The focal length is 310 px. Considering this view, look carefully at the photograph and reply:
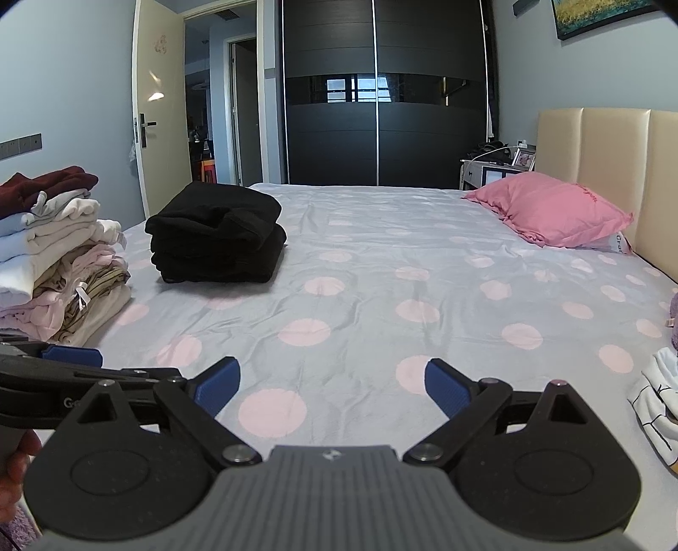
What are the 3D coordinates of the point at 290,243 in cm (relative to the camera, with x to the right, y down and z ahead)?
(-11.5, -11.2, 81.5)

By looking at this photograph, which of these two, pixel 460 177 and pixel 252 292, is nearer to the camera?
pixel 252 292

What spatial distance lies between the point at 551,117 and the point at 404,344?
65.66 inches

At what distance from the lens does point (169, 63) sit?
1908 mm

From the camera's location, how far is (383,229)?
92.7 cm

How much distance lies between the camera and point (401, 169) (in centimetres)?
242.2

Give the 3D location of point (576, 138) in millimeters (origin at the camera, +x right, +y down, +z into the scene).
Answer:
(1130, -695, 1052)

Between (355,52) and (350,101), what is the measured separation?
43.7 centimetres

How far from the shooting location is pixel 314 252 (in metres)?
0.751

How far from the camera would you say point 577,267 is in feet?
2.158

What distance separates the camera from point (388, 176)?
8.101ft

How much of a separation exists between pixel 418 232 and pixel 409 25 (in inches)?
86.77

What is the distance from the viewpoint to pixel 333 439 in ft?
0.951

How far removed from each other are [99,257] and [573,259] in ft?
3.677

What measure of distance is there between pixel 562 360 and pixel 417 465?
443mm

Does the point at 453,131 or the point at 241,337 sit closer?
the point at 241,337

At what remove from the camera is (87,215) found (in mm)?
412

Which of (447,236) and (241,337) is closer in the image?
(241,337)

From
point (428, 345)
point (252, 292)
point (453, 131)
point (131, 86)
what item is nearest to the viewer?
point (428, 345)

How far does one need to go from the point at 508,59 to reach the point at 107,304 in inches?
111.77

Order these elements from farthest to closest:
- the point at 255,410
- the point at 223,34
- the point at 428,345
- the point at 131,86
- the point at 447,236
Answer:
the point at 223,34
the point at 131,86
the point at 447,236
the point at 428,345
the point at 255,410

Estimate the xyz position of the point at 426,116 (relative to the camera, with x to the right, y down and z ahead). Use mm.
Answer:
(727, -1353, 2201)

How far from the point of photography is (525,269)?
25.42 inches
